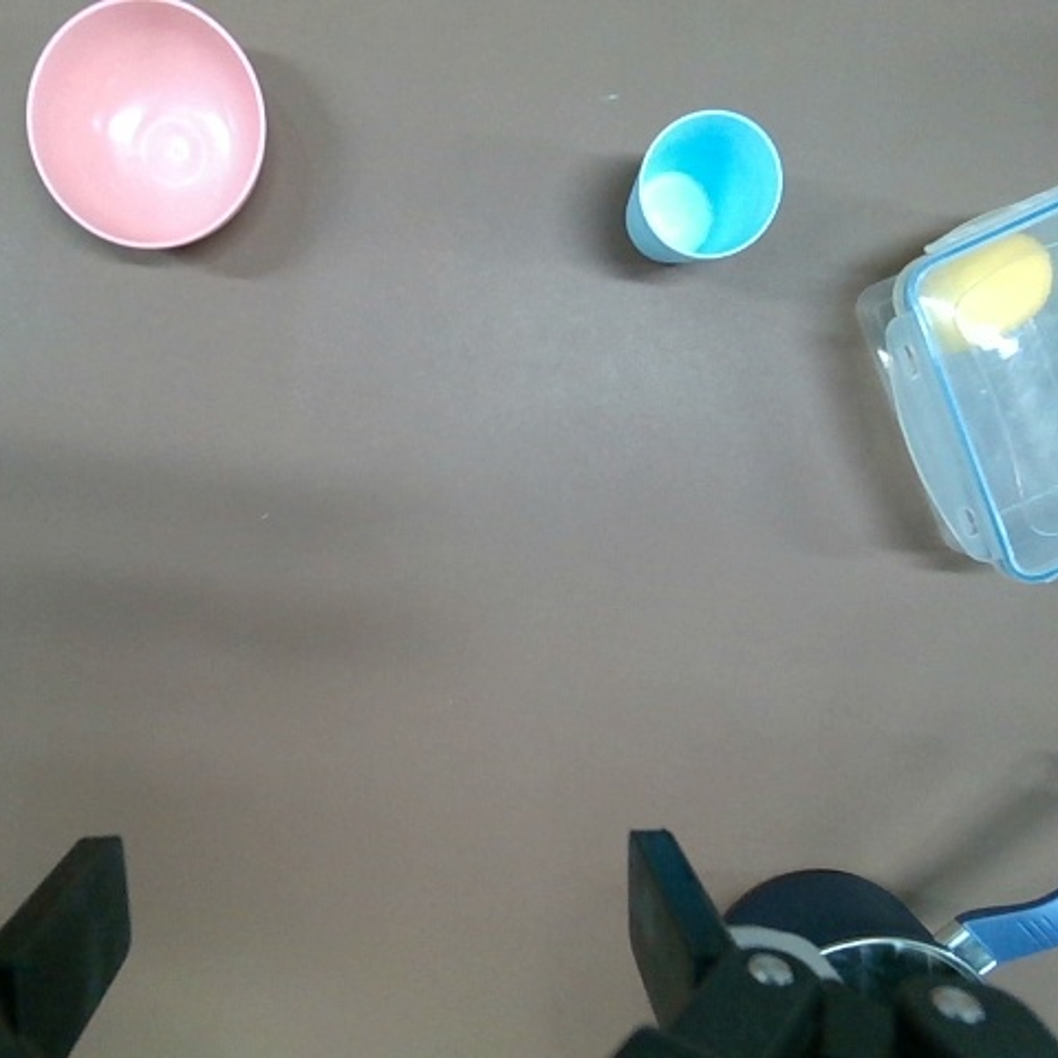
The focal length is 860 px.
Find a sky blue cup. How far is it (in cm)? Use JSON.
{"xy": [708, 186], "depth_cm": 52.4}
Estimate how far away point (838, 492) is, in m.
0.559
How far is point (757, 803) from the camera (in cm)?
59.1
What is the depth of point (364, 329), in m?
0.544
